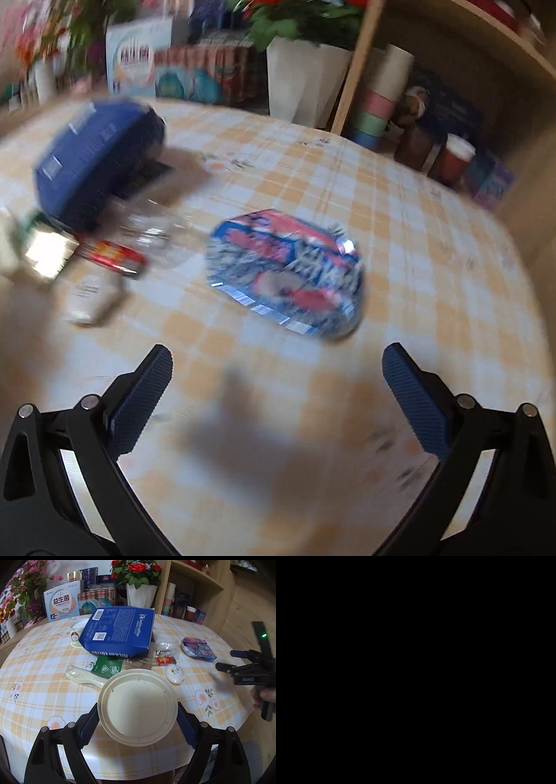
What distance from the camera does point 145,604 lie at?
1.579 feet

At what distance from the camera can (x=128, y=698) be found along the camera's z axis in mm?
123

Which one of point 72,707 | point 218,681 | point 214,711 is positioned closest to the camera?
point 72,707

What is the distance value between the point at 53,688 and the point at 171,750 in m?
0.228

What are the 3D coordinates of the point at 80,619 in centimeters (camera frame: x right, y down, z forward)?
(-25.7, -25.4, 38.8)

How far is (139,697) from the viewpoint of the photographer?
0.124 meters

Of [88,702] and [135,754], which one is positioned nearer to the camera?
[135,754]

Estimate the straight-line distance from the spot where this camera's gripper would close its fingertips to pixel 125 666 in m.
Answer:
0.075

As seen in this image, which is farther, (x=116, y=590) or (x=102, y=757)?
(x=116, y=590)

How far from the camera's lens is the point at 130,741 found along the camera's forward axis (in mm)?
94

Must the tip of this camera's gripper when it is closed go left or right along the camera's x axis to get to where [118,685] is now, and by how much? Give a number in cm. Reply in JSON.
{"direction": "left", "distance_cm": 2.3}

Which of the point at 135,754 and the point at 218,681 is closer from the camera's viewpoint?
the point at 135,754

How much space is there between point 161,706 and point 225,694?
0.668 feet

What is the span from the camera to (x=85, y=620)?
0.795 feet

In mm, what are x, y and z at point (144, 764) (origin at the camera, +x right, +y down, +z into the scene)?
(10, 119, 102)

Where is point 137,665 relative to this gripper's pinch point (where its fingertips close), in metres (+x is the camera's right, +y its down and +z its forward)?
(0.002, -0.052, 0.064)

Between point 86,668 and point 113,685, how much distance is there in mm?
109

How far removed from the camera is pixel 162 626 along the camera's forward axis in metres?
0.392

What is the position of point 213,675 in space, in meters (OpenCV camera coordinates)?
(0.202, 0.003, 0.230)

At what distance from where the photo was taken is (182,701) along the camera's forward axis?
17.3cm

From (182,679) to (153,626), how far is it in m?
0.270

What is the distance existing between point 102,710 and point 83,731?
0.040 meters

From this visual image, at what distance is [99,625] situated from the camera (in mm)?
210

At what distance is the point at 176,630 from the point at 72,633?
0.368 metres

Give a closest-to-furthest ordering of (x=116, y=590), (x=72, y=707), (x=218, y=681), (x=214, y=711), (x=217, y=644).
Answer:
(x=72, y=707) → (x=214, y=711) → (x=218, y=681) → (x=217, y=644) → (x=116, y=590)

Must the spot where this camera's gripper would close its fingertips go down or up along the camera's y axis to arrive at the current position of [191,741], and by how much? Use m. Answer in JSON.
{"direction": "down", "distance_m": 0.020}

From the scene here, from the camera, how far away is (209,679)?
0.717 feet
